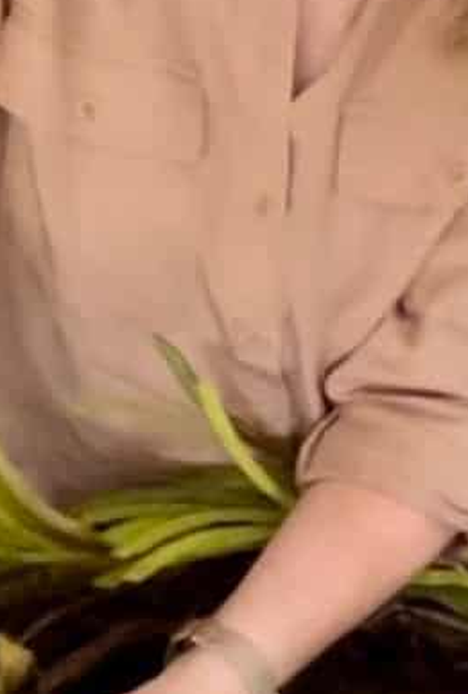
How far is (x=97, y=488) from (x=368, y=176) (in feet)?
0.72

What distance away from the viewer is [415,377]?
931 millimetres

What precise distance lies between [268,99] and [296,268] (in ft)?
0.29

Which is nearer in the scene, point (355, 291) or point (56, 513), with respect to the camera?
point (56, 513)

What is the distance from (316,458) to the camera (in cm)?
85

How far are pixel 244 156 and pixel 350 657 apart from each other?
0.30 meters

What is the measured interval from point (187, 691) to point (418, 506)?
19 cm

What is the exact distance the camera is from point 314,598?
75cm

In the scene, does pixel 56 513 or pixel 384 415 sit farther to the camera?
pixel 384 415

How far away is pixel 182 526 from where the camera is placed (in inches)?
30.1

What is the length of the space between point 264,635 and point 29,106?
34cm

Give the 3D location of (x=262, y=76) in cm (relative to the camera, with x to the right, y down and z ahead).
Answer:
(2, -14, 96)

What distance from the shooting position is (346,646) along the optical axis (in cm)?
78

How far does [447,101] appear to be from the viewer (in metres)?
0.95

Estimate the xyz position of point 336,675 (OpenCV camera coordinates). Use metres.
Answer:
(0.04, 0.14, 0.78)

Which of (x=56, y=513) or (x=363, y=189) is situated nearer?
(x=56, y=513)

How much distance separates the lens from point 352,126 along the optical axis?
96 centimetres

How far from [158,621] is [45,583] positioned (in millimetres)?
53

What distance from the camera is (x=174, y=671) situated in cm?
70

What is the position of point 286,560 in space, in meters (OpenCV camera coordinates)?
(0.02, 0.09, 0.76)

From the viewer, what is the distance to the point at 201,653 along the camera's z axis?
710mm
